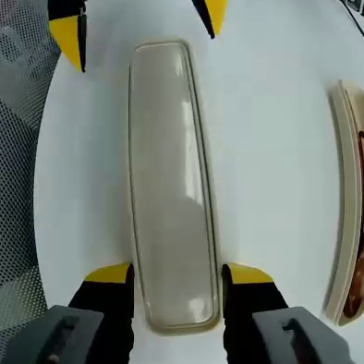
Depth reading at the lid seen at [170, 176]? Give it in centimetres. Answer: 13.0 cm
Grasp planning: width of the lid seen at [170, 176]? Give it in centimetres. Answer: 5.3 cm
